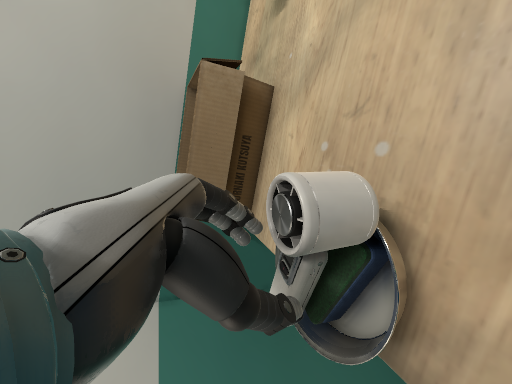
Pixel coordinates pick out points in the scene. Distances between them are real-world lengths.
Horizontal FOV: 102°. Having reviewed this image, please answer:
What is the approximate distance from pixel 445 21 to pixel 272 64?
12.18 inches

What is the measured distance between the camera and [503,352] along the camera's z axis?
120mm

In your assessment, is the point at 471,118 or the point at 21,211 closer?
the point at 471,118

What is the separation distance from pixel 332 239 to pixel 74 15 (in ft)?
2.230

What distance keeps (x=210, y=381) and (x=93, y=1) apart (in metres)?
0.878

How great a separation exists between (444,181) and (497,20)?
10.8 cm

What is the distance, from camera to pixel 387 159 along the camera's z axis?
0.630 feet

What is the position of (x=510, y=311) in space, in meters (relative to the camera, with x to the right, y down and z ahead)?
(0.147, 0.069, 0.120)

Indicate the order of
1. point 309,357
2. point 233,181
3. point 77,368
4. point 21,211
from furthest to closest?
point 309,357 → point 21,211 → point 233,181 → point 77,368

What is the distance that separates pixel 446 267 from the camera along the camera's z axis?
0.147 metres

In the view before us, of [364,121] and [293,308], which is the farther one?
[364,121]

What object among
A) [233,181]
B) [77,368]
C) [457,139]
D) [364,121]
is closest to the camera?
[77,368]

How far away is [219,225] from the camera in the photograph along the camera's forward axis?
191 mm

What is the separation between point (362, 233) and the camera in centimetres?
13.8

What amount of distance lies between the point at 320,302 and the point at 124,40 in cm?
66.2

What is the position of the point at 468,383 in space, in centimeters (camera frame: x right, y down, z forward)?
(13.5, 12.1, 13.2)

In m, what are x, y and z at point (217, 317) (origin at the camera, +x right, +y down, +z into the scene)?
(-0.016, 0.053, 0.088)

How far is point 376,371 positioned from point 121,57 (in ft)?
3.407

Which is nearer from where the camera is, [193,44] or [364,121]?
[364,121]

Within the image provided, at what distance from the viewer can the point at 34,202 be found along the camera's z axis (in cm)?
48.6

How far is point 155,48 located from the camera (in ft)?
1.701

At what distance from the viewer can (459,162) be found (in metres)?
0.146

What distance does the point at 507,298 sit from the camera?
121 mm
